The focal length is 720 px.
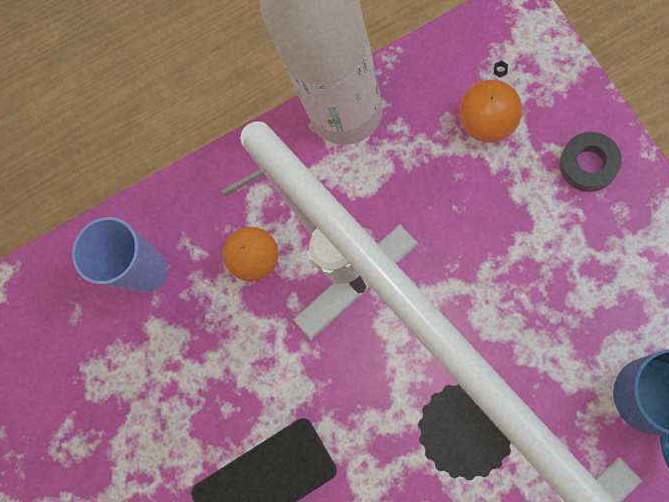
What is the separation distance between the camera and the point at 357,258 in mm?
369

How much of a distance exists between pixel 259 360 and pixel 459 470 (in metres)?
0.479

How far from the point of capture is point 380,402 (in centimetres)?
77.8

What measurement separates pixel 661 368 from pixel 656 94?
964 mm

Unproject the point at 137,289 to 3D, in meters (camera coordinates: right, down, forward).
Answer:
(-0.219, 0.043, 0.816)

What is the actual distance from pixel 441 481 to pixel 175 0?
1399 millimetres

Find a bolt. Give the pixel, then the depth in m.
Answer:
(461,435), 0.358 m

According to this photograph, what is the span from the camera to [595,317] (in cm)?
76.2

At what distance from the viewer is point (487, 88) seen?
0.776m

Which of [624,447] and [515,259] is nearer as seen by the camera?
[624,447]

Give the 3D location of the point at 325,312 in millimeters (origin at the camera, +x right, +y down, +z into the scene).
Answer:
(-10, 68, 799)

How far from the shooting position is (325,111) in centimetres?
76.5

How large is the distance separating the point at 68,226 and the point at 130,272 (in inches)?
7.18

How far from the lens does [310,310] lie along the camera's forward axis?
0.802 m

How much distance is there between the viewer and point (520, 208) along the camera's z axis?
80.3 cm

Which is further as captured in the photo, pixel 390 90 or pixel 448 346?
pixel 390 90

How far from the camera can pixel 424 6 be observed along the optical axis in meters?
1.645

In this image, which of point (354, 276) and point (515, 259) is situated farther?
point (515, 259)
